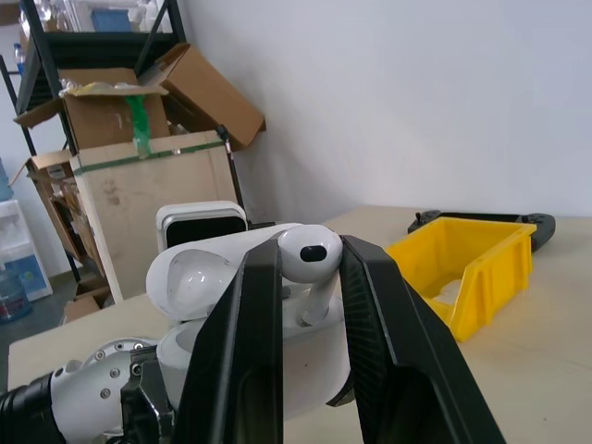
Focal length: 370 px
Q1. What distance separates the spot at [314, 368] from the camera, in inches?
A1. Roughly 4 in

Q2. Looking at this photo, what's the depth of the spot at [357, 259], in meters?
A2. Roughly 0.08 m

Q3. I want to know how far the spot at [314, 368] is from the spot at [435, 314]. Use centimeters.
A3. Roughly 5 cm

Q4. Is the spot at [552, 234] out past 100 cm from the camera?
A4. Nope

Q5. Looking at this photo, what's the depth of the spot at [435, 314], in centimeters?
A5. Roughly 7 cm

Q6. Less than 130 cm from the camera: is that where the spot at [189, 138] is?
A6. Yep

